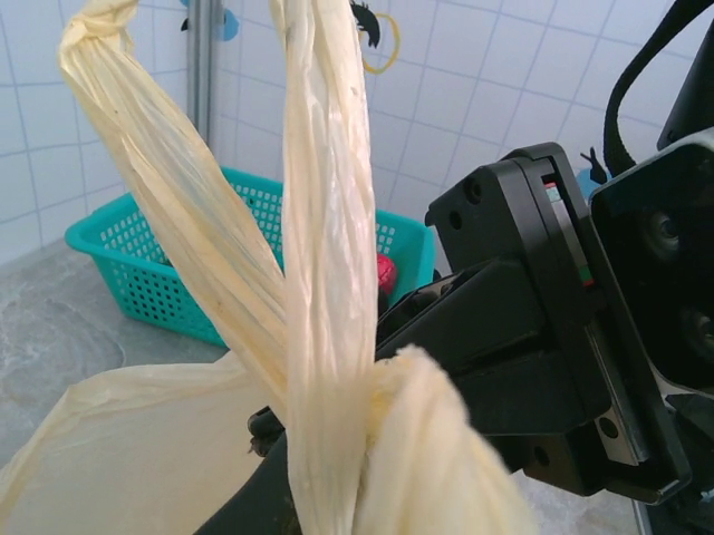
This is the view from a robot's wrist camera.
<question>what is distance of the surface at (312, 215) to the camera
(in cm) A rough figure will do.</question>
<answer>It's roughly 8 cm from the lens.</answer>
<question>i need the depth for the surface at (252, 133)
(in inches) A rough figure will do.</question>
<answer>The surface at (252, 133) sits about 31 in away.</answer>
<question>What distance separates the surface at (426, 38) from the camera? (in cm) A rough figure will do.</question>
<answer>I'd estimate 62 cm.</answer>
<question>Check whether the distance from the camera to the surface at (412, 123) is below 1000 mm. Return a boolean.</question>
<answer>true</answer>
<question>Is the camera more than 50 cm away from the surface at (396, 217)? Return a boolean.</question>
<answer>true</answer>
